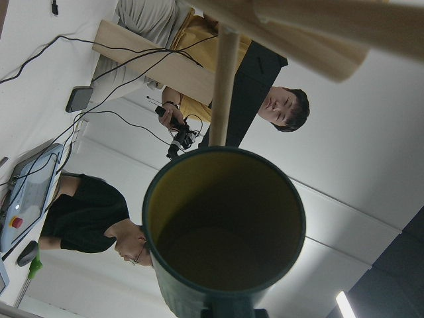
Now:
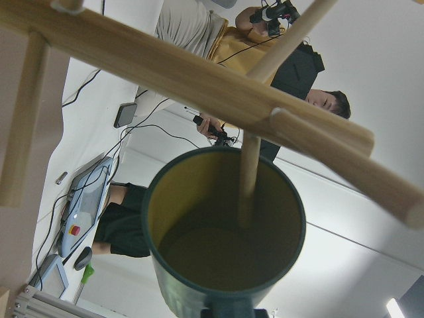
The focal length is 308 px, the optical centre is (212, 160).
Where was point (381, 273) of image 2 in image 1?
[332, 268]
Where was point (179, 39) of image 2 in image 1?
[142, 23]
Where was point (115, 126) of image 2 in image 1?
[67, 110]
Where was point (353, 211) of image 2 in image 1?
[309, 207]
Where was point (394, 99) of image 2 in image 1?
[351, 102]
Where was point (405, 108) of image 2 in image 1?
[360, 111]
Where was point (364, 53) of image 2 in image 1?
hidden
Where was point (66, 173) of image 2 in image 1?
[7, 158]
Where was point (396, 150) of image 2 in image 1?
[350, 150]
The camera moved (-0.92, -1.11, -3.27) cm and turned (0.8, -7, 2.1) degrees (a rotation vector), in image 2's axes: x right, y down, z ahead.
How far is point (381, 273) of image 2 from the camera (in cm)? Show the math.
In image 1: (332, 268)
Lens distortion: small
Corrected for the turn = (332, 268) rotated by (-0.8, 7, -2.1) degrees = (383, 274)
Parallax in x = 383 − 381 = 2 px, too small to triangulate
Depth by eye ≈ 275.0 cm
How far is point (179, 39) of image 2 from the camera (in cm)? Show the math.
In image 1: (142, 23)
Lens distortion: small
Corrected for the turn = (142, 23) rotated by (-0.8, 7, -2.1) degrees = (176, 33)
Parallax in y = 33 − 39 = -6 px, too small to triangulate
Depth by eye ≈ 130.0 cm
